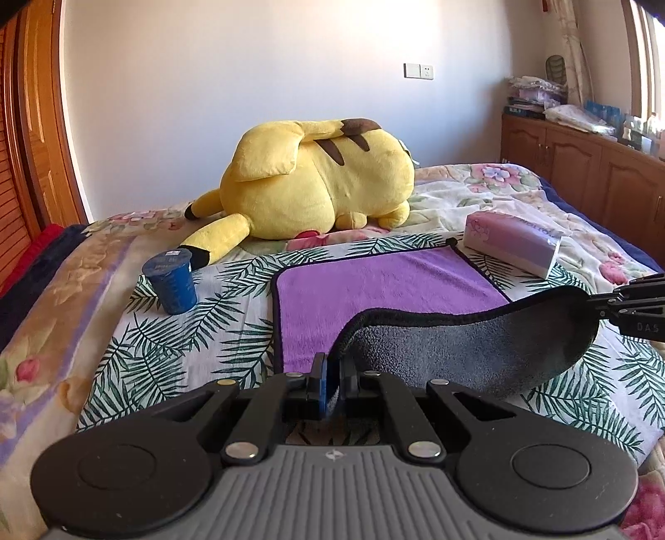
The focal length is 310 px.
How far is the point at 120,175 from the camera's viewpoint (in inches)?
48.88

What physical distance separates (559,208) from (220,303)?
34.53 inches

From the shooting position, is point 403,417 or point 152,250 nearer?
point 403,417

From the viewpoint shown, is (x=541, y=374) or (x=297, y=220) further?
(x=297, y=220)

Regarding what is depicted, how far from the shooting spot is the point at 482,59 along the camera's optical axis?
4.073 feet

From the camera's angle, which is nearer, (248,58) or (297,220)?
(297,220)

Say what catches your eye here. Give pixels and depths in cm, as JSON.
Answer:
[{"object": "blue cup", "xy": [170, 282], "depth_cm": 32.4}, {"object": "tissue pack", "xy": [515, 245], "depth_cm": 39.6}, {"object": "purple towel", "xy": [374, 287], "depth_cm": 37.5}, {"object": "yellow plush toy", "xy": [316, 182], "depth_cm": 52.1}, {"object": "grey underside", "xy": [469, 349], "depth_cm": 18.4}]

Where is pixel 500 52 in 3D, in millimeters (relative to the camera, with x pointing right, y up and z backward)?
(958, 1370, -1214)

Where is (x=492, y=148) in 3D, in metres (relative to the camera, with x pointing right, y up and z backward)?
(0.945, 0.840, -1.555)

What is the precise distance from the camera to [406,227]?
0.60 metres

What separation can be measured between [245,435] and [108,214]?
1.81 meters

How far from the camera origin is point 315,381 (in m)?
0.10

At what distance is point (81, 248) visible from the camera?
49.7 centimetres

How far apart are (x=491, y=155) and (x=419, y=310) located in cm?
171.7

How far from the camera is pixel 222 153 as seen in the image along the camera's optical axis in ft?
4.37

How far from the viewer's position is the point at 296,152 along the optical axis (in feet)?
1.62

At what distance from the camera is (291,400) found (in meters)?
0.09

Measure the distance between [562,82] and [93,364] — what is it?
7.541ft
